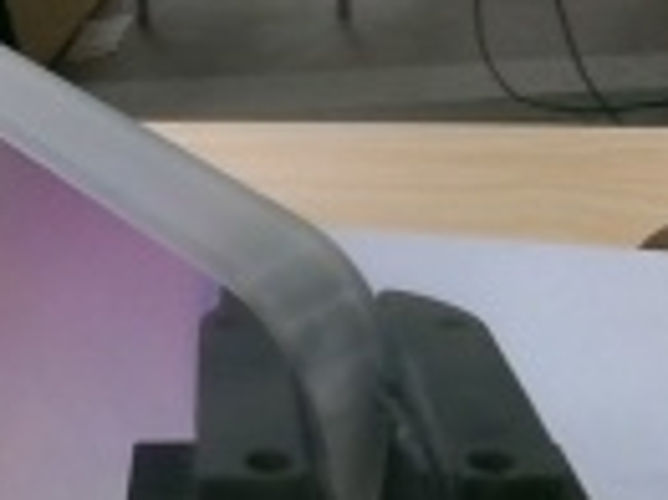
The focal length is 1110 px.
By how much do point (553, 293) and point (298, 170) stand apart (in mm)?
165

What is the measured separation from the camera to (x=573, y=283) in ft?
1.305

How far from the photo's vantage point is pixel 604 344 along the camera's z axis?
0.374 m

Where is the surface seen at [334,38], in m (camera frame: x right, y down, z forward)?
(-0.006, -0.370, 1.985)

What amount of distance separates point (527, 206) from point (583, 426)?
14.1cm

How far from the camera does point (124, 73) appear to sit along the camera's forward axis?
206.2cm

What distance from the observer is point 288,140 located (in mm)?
543

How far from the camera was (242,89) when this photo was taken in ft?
6.333

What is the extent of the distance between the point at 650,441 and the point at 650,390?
0.021 metres

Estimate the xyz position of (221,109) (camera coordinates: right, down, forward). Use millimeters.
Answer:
(-195, -237, 1898)

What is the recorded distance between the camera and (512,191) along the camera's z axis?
1.570 ft

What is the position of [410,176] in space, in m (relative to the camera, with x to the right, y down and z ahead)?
(0.033, -0.032, 0.502)

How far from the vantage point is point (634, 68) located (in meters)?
1.728

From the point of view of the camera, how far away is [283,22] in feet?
6.791

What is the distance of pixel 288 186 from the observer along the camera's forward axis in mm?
515
